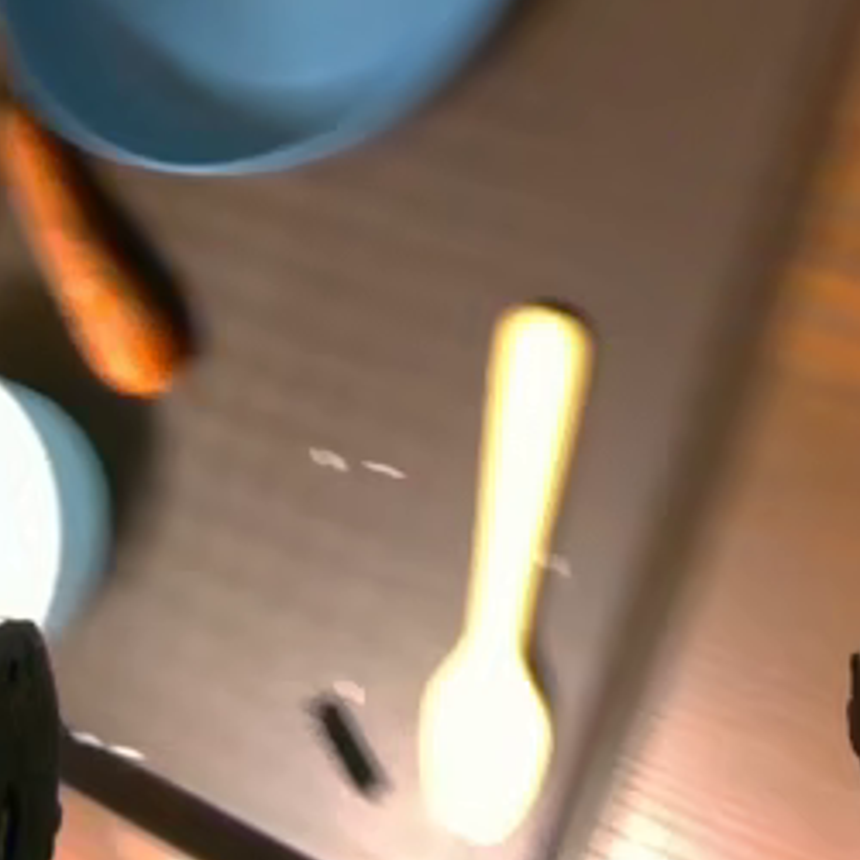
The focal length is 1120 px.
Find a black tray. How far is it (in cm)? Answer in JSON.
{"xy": [589, 187], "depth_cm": 35.4}
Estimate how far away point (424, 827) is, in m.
0.350
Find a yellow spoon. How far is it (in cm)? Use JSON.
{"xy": [483, 720], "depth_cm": 34.1}
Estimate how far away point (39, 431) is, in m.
0.367
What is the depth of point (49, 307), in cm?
41.6
